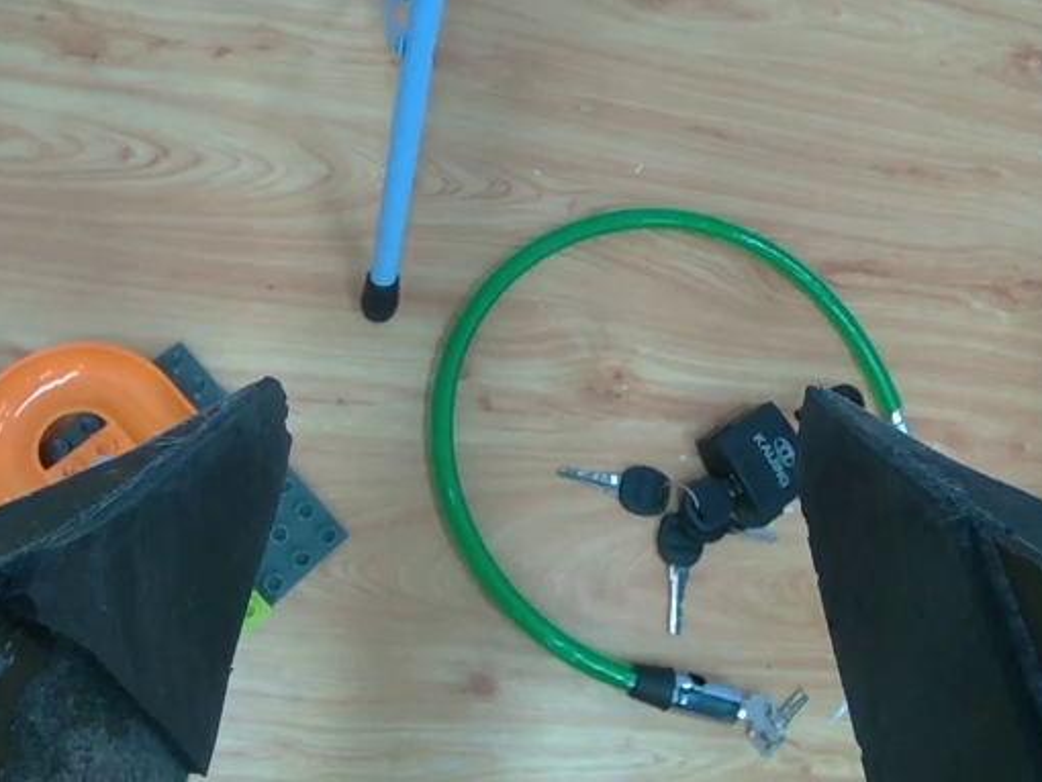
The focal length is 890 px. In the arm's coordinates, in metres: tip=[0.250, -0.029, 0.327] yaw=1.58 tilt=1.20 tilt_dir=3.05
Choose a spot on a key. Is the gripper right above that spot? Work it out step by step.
Key: pixel (636, 484)
Where the gripper would land: (373, 513)
Error right in the image ≈ 0.139 m
Error up in the image ≈ 0.020 m
Image right, in the arm's axes = (cos(yaw), sin(yaw)) = (cos(1.58), sin(1.58)) = (-0.009, 1.000)
Image up, in the arm's axes = (-sin(yaw), cos(yaw)) = (-1.000, -0.009)
Move = error right × image right + error up × image up = 0.139 × (-0.009, 1.000) + 0.020 × (-1.000, -0.009) = (-0.021, 0.139) m
New position = tip + move = (0.250, -0.029) + (-0.021, 0.139) = (0.229, 0.110) m
Distance to move = √((-0.021)² + 0.139²) = 0.141 m
Lined up (within 0.02 m)? 0.141 ≥ 0.02, so no
